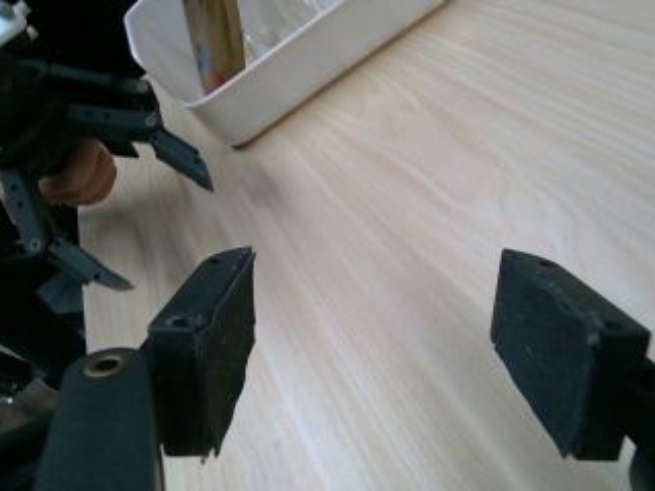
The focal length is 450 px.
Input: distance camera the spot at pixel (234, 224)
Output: Maybe 29.4 cm.
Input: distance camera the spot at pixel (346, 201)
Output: Maybe 25.7 cm.
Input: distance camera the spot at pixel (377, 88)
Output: Maybe 30.7 cm.
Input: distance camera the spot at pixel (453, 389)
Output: Maybe 17.1 cm.
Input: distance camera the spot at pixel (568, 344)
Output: Maybe 7.4 cm.
